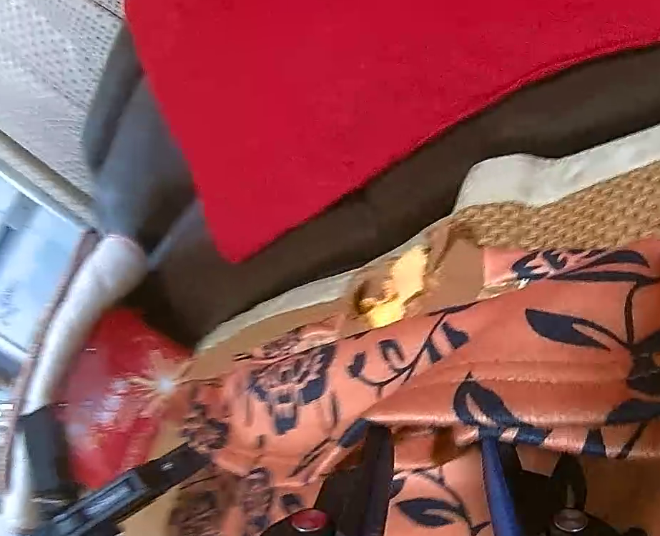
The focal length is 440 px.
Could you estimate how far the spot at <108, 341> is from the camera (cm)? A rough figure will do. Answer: 68 centimetres.
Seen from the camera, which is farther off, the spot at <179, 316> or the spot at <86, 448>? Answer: The spot at <179, 316>.
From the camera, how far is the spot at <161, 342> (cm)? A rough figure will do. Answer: 76 centimetres.
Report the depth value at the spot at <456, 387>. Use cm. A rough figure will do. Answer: 11 centimetres.
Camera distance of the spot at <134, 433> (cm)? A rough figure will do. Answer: 67 centimetres.
